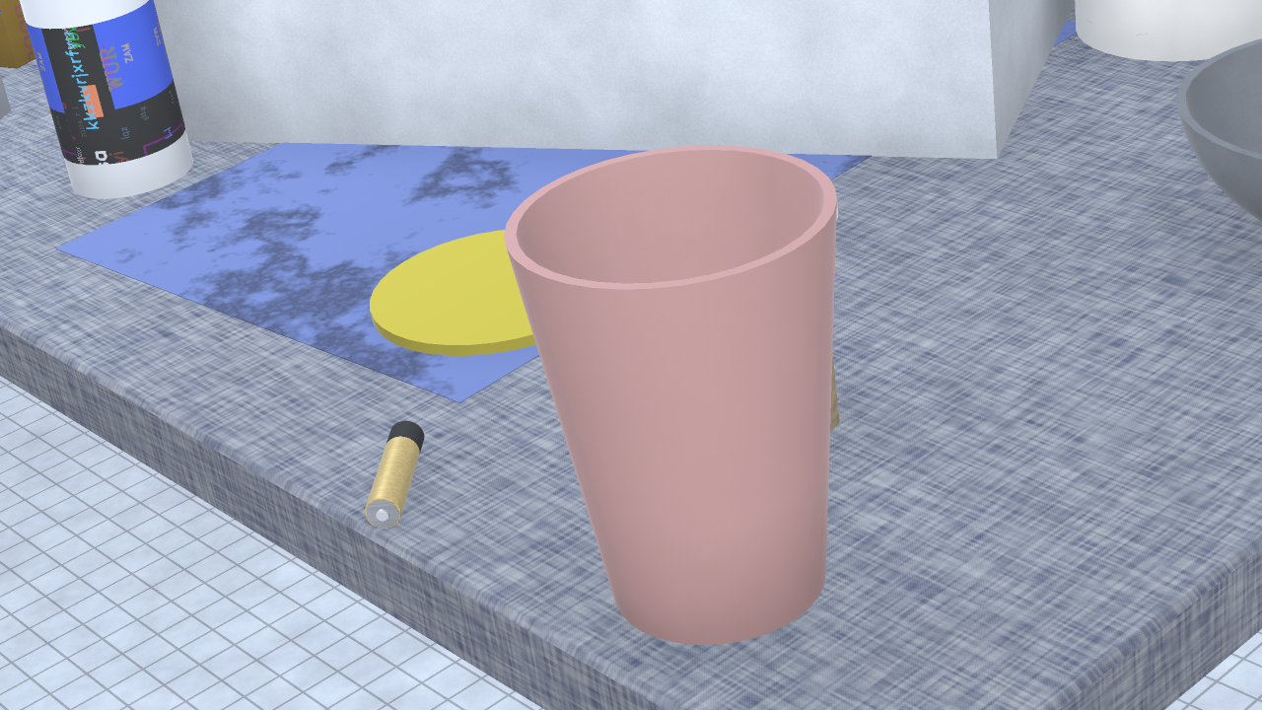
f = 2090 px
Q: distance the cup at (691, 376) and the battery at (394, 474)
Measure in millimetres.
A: 151
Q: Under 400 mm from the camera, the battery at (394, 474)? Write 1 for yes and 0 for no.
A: 0
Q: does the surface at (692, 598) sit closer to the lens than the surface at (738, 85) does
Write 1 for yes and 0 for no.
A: 1
